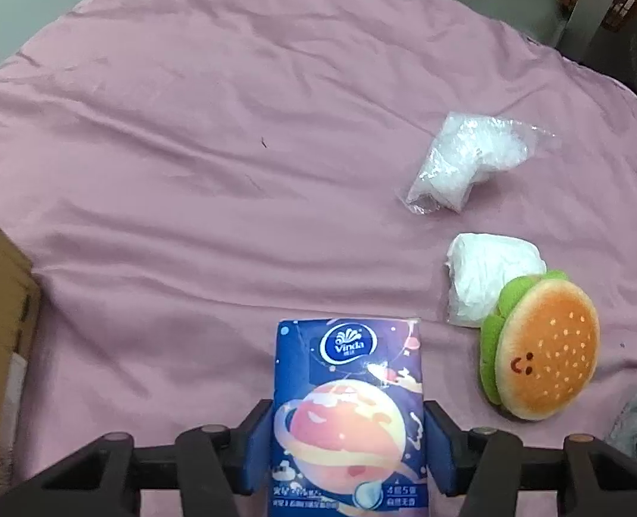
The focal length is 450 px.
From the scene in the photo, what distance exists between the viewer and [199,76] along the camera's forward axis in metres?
0.297

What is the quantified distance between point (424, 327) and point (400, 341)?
51 millimetres

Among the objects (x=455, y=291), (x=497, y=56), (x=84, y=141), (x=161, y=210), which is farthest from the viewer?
(x=497, y=56)

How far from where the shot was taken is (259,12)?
351 millimetres

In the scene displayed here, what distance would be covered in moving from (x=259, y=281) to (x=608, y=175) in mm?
233

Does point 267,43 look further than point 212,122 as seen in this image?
Yes

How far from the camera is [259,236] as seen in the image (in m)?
0.220

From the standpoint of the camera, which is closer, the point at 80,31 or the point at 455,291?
the point at 455,291

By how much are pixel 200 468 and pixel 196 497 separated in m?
0.011

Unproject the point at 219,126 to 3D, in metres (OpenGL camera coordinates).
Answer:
(-0.063, 0.084, -0.268)

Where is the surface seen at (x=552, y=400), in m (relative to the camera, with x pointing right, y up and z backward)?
(0.092, -0.054, -0.150)

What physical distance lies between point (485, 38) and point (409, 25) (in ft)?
0.218

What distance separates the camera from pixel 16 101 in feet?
0.985

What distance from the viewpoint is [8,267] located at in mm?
164

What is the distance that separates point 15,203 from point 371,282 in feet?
0.749

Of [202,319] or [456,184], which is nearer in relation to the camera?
[202,319]

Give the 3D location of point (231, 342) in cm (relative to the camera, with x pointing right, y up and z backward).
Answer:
(-3.6, -3.5, -18.0)

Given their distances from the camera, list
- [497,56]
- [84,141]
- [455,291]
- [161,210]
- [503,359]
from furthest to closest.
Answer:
[497,56] → [84,141] → [161,210] → [455,291] → [503,359]

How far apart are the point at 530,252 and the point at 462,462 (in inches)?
4.68

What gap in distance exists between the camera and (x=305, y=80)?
294 mm

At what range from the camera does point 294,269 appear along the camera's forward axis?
0.682 feet

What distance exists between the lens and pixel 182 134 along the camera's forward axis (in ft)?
0.865

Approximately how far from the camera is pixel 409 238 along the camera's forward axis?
0.222 meters
